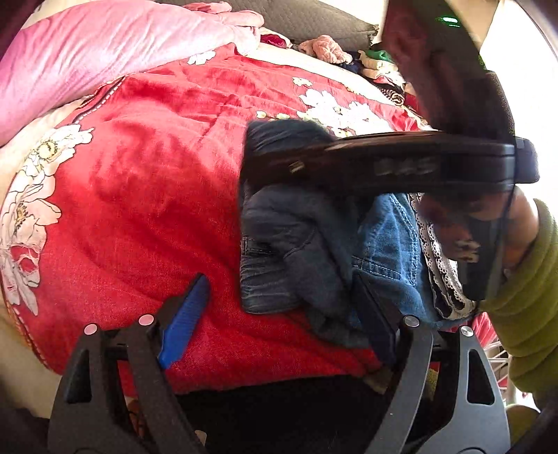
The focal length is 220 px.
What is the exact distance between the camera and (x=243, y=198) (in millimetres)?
113

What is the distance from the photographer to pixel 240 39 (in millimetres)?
525

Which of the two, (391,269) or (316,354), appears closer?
(316,354)

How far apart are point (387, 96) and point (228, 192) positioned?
1.801 m

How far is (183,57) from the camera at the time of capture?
0.351 m

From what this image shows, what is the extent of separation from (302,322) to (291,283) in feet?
0.086

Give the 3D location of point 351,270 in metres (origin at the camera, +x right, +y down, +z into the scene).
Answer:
(0.036, 0.023, 0.101)

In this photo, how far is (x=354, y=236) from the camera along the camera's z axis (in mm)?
108

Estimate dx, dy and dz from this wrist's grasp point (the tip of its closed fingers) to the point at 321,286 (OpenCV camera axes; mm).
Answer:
(20, -5, -34)

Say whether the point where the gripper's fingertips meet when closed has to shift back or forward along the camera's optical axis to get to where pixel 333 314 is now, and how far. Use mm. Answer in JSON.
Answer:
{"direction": "back", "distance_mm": 32}

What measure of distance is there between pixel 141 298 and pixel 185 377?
1.78 inches

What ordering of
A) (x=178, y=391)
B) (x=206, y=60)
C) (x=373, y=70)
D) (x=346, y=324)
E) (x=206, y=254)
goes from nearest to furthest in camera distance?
(x=178, y=391) → (x=346, y=324) → (x=206, y=254) → (x=206, y=60) → (x=373, y=70)

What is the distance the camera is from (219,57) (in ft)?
1.405

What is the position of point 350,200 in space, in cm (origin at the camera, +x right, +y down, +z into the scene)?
(3.7, -1.1, 10.5)

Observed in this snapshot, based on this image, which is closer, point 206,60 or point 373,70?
point 206,60

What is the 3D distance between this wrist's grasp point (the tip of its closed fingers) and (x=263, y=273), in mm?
29

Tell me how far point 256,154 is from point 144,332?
103 millimetres

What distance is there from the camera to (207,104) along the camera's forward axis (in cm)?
24.4

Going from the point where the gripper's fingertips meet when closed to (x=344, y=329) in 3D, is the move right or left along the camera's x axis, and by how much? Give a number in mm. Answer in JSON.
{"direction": "right", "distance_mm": 36}

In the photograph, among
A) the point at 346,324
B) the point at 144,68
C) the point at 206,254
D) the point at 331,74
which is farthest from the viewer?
the point at 331,74

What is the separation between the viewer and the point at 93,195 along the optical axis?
11.4 centimetres

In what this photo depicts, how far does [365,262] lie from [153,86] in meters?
0.325

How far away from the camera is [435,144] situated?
0.054m

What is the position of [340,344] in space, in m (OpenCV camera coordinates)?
(0.036, 0.070, 0.106)

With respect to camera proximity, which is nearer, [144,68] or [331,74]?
[144,68]

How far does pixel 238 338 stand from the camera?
0.095 metres

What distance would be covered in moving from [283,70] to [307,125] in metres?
0.474
